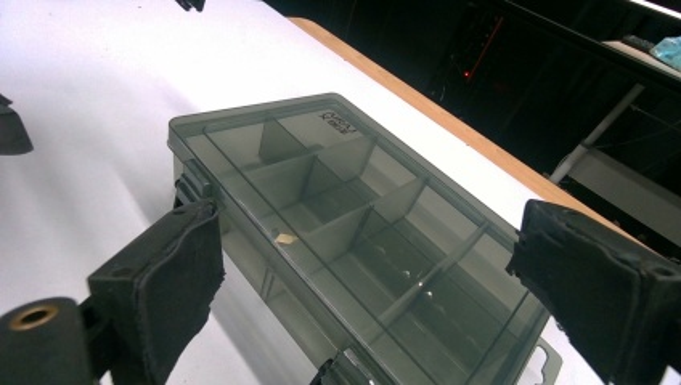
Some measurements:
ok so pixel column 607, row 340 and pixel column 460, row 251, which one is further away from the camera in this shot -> pixel column 460, row 251
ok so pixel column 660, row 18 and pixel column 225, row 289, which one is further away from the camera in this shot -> pixel column 660, row 18
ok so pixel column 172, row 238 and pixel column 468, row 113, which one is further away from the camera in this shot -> pixel column 468, row 113
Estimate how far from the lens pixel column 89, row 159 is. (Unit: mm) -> 212 mm
